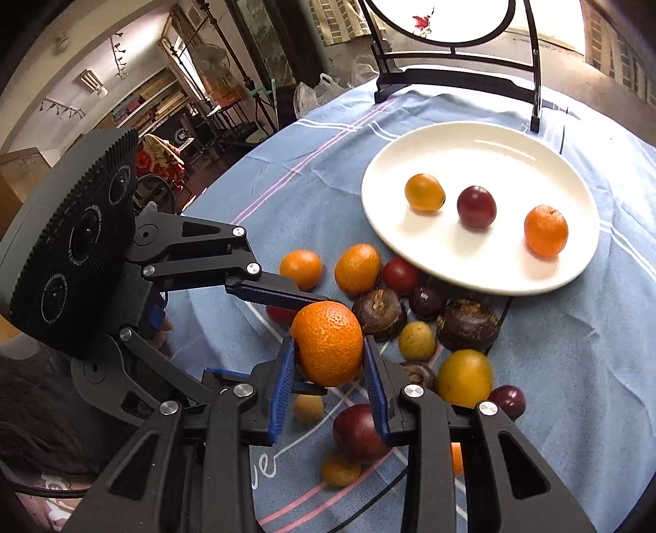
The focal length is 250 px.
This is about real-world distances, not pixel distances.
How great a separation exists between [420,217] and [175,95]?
501.6 centimetres

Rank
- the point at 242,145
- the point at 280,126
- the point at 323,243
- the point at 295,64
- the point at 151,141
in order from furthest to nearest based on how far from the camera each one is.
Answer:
the point at 242,145 → the point at 151,141 → the point at 280,126 → the point at 295,64 → the point at 323,243

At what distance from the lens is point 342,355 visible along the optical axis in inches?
4.39

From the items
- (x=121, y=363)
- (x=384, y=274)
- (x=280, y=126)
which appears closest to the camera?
(x=121, y=363)

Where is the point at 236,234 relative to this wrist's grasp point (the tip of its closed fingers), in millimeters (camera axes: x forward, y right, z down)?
(16, -58, -64)

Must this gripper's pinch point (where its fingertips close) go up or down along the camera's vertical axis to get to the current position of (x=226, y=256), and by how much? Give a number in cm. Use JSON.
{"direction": "up", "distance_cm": 5.0}

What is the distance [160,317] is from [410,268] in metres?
0.181

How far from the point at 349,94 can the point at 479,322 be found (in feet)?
2.019

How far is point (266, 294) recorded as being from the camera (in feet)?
0.448

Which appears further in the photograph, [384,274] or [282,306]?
[384,274]

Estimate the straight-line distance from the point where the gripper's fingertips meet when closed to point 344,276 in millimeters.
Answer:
83

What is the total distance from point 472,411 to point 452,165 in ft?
0.938

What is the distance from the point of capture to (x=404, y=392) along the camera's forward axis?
7.6 centimetres

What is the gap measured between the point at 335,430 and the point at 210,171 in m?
3.302

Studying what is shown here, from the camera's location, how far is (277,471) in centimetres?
14.6

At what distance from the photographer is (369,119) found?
40.4 centimetres

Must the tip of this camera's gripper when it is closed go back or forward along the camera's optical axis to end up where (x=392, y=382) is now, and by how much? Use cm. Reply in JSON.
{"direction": "back", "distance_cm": 4.3}

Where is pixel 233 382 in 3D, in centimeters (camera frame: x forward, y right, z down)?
(10.6, -4.5, 4.8)

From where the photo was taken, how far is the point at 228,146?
2.824 m

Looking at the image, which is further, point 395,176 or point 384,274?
point 395,176

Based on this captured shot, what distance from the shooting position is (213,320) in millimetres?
256

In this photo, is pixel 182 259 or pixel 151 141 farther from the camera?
pixel 151 141

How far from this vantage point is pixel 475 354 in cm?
13.3

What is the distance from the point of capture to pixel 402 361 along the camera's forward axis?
6.94 inches

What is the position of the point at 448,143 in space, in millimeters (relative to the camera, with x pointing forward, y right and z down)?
(272, 156, -179)

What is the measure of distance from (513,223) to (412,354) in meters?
0.165

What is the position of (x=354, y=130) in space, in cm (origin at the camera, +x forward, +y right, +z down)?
(39.5, 4.5, -26.5)
